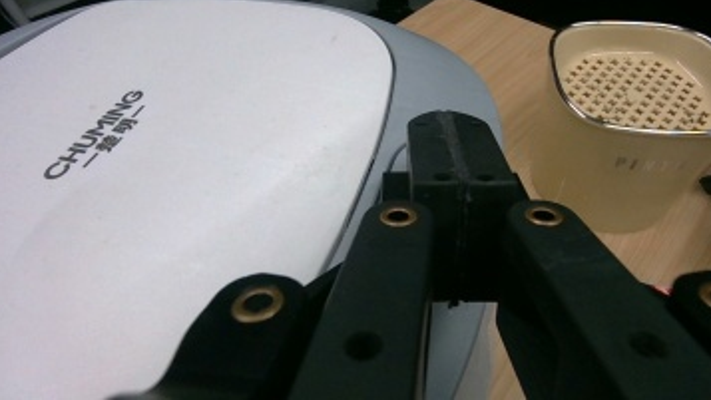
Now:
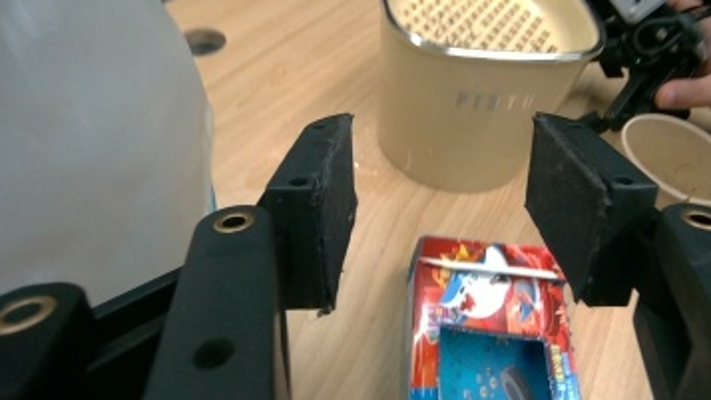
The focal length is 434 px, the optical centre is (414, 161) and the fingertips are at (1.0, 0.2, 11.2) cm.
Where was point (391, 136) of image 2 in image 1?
[543, 179]
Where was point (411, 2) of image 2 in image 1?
[571, 70]
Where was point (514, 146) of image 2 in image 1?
[661, 198]
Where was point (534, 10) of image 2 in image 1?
[685, 75]
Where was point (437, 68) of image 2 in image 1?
[595, 135]
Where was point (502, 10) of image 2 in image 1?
[655, 76]
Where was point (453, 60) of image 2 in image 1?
[610, 131]
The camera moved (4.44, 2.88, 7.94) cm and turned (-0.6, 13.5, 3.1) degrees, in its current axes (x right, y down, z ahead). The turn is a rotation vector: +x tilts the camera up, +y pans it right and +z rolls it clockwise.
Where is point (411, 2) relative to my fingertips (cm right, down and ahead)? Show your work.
Same point in image 1: (571, 70)
Lens distortion: small
With the camera's turn undone = (571, 70) rotated by (0.6, -13.5, -3.1) degrees = (458, 65)
Disparity in y = 65 - 2 = 63 px
Pixels from centre = 65 - 161 = -96 px
Depth = (focal length × move down - pixels from centre × move ahead) / disparity = (434 × 2.88 - (-96) × 7.94) / 63 = (1249.92 - (-762.24)) / 63 = 2012.16 / 63 = 31.9 cm
Right of the camera = (x - centre x) × depth / focal length = (411 - 414) × 31.9 / 434 = -0.2 cm
Down from the camera = (y - centre y) × depth / focal length = (2 - 161) × 31.9 / 434 = -11.7 cm
Offset = (right, down, depth) - fingertips = (-0.2, -11.7, 31.9) - (1.0, 0.2, 11.2) = (-1.2, -11.9, 20.7) cm
Between the fingers? no
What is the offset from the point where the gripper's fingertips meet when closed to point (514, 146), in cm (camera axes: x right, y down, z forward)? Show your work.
Same point in image 1: (661, 198)
Lens distortion: small
With the camera's turn undone = (661, 198) rotated by (0.6, -13.5, -3.1) degrees = (541, 181)
Disparity in y = 181 - 146 = 35 px
Pixels from centre = 181 - 161 = 20 px
Depth = (focal length × move down - pixels from centre × move ahead) / disparity = (434 × 2.88 - 20 × 7.94) / 35 = (1249.92 - 158.8) / 35 = 1091.12 / 35 = 31.2 cm
Right of the camera = (x - centre x) × depth / focal length = (514 - 414) × 31.2 / 434 = 7.2 cm
Down from the camera = (y - centre y) × depth / focal length = (146 - 161) × 31.2 / 434 = -1.1 cm
Offset = (right, down, depth) - fingertips = (7.2, -1.1, 31.2) - (1.0, 0.2, 11.2) = (6.2, -1.3, 20.0) cm
Between the fingers? no
